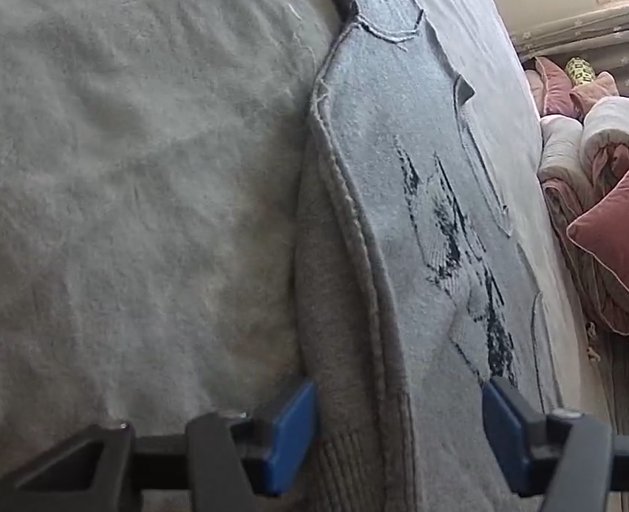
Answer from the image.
Prompt: Let me check the distance from point <233, 29> to the bed @ <35, 32>.
Response: ~10.0 cm

Prompt: what is distance of the grey knitted sweater @ <427, 195> to the camera
Response: ~35.6 cm

Prompt: What depth does the camera see the bed @ <35, 32> at?
Response: ~12.0 cm

